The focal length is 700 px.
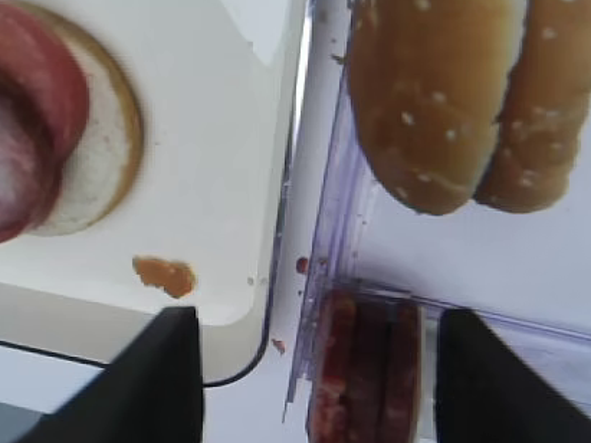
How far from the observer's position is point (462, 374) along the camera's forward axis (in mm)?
102

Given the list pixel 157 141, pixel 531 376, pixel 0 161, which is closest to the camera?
pixel 531 376

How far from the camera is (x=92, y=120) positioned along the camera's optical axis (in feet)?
0.79

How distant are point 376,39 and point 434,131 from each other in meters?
0.03

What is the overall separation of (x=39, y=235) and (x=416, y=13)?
0.606ft

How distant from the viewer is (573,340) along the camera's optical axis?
0.26m

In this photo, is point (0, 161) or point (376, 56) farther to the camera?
point (0, 161)

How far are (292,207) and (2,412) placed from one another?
41.2cm

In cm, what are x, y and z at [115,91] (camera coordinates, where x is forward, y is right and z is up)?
(23.6, -6.0, 4.4)

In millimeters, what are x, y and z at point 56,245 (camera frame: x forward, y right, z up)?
(285, -95, -9)

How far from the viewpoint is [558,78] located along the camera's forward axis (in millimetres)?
141

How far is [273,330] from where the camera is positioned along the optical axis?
0.947 feet

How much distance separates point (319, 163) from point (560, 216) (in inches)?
3.37

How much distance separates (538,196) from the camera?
0.533ft

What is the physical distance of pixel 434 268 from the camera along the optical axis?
26.1cm

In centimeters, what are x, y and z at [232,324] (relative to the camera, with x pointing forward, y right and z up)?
(28.8, -2.5, -4.1)

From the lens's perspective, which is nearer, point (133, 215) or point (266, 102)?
point (266, 102)

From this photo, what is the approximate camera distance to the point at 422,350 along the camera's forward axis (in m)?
0.23

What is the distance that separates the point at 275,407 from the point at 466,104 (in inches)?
8.07

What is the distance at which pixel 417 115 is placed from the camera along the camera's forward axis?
0.468 feet

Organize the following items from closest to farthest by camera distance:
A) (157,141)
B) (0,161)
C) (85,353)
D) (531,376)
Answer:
(531,376) → (0,161) → (157,141) → (85,353)

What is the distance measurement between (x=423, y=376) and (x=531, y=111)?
0.11m

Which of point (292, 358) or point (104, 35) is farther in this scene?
point (292, 358)
